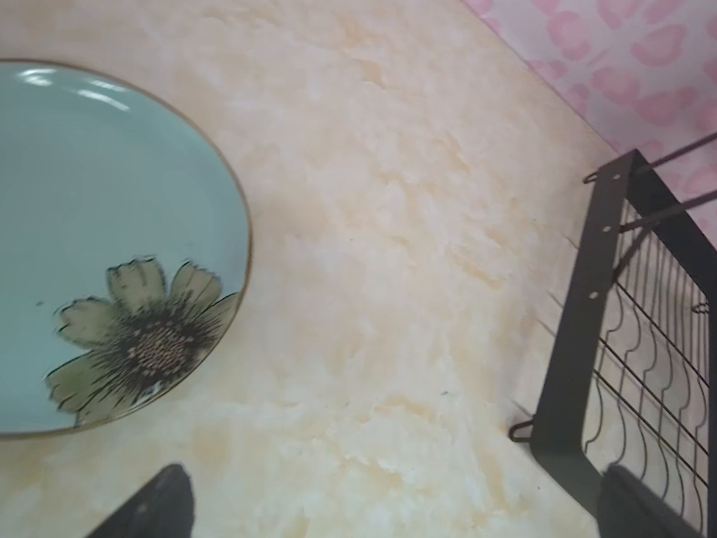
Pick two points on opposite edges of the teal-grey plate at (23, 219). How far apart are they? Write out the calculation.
Real size ≈ 18.8 cm
Opposite edges: (23, 62), (23, 434)
Size in the image = 434 - 62 = 372 px
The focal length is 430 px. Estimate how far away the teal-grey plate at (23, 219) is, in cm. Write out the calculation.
Depth = focal length * real size / size in the image = 430 * 18.8 / 372 = 21.7 cm
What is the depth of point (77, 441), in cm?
22.5
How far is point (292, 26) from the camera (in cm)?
39.5
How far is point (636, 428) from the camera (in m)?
0.458
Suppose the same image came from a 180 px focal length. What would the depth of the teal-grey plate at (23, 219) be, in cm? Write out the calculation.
Depth = focal length * real size / size in the image = 180 * 18.8 / 372 = 9.1 cm
